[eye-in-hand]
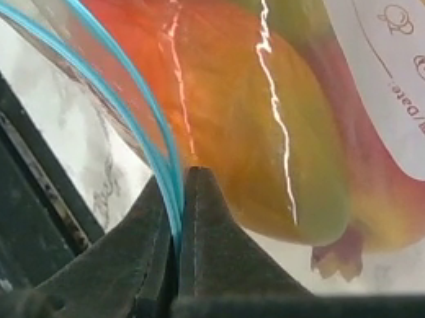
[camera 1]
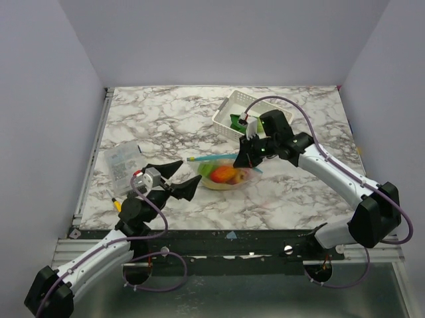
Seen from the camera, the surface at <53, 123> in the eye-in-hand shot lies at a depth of 39.0 cm.
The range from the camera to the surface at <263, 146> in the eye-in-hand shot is 14.2 cm.
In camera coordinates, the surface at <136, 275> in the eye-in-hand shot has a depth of 8.6 cm.
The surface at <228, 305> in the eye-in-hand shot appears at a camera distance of 3.5 cm.
